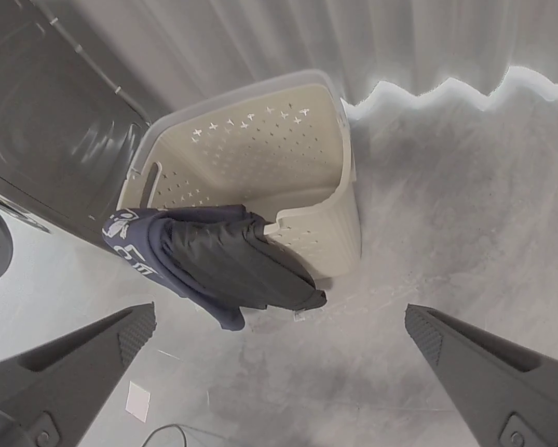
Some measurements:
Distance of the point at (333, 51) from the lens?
57.7 centimeters.
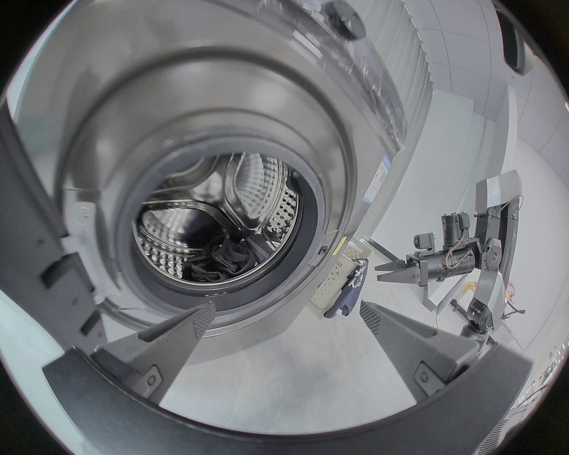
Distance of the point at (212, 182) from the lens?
39.5 centimeters.
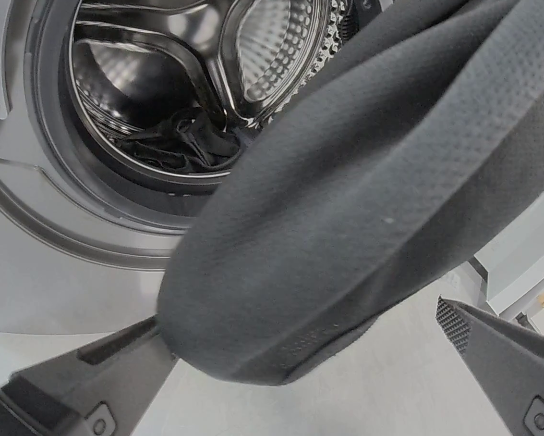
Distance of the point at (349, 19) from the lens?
20.2 centimeters.
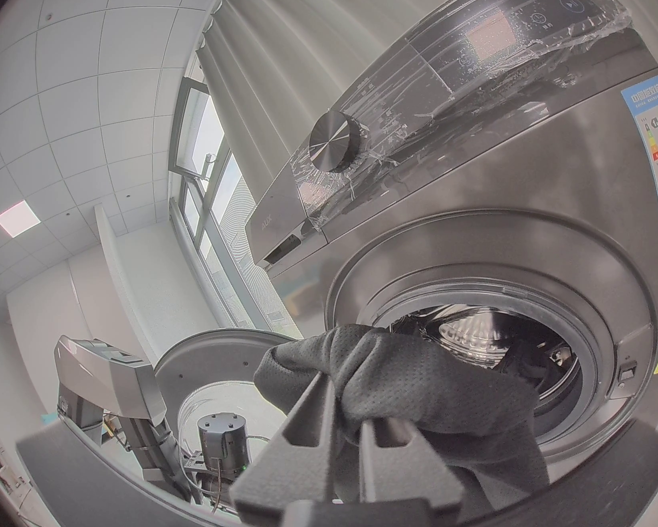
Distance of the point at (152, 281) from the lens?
296.0 centimeters.
